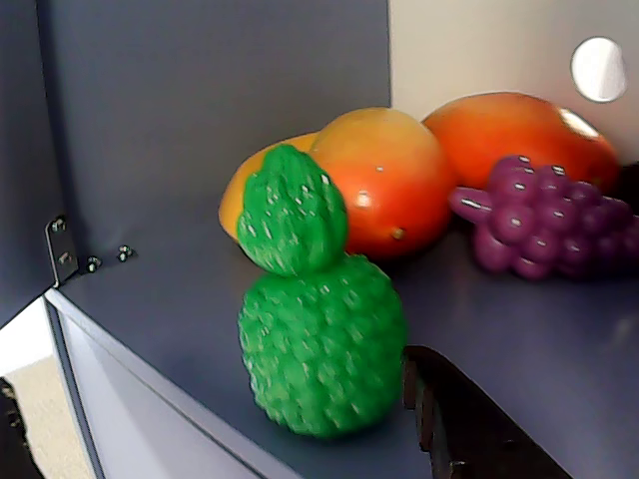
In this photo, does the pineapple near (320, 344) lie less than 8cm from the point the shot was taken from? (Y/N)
N
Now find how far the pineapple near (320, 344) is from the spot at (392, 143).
109mm
